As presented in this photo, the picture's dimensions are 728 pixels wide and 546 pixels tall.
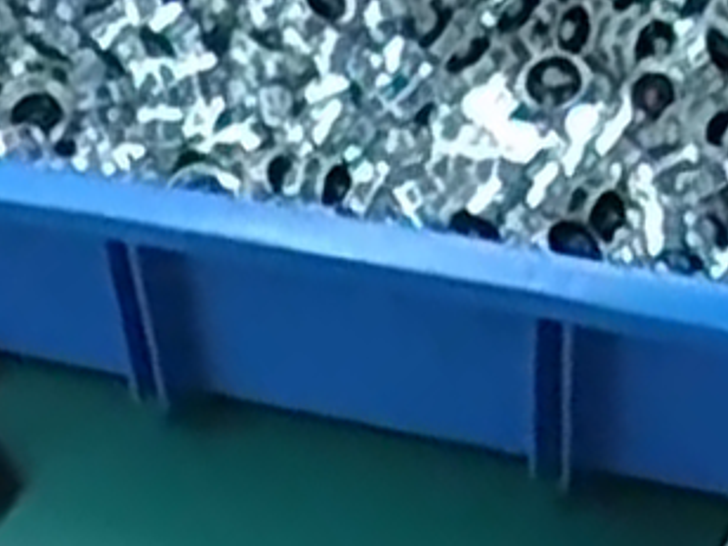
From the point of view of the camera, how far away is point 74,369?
0.558m

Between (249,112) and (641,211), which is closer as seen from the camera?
(641,211)

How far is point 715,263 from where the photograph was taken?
48.0 centimetres

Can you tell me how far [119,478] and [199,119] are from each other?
12.4 centimetres

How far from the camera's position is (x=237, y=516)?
21.25 inches

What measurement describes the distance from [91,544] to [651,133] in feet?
0.691

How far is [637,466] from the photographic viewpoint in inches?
20.36

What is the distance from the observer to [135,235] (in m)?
0.492

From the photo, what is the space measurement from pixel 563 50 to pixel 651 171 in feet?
0.251

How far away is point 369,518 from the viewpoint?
1.757ft

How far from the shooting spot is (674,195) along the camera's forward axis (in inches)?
19.73

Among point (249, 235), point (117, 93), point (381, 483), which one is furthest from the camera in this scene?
point (117, 93)

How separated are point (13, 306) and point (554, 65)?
19.0cm

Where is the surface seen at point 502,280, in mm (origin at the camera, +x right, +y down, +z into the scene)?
(36, 2, 462)

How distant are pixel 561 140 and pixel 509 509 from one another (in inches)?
4.52

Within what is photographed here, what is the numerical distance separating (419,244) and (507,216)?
0.037 metres

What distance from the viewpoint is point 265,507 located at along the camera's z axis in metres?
0.540

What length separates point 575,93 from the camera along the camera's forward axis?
560 mm

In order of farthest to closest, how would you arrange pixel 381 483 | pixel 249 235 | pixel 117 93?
pixel 117 93
pixel 381 483
pixel 249 235

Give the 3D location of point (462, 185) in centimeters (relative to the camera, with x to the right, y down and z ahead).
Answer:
(2.9, -2.6, 51.8)

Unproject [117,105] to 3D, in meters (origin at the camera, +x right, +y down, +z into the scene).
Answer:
(-0.084, -0.057, 0.596)

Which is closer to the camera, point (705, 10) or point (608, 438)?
point (608, 438)
